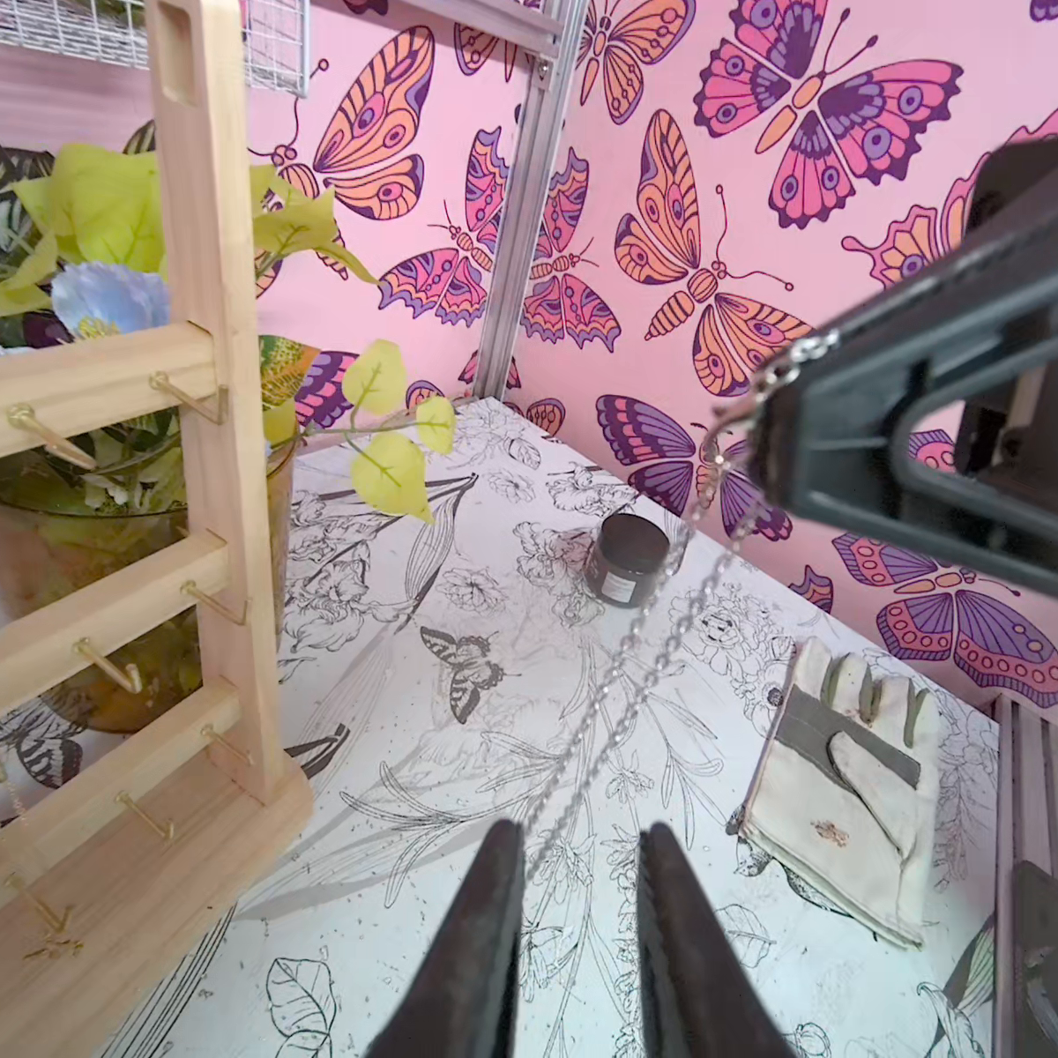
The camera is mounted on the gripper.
the dark jar/the hook near (x=22, y=416) closer to camera = the hook
estimated 3D distance, the dark jar near (x=627, y=556) to the hook near (x=22, y=416) = 17 inches
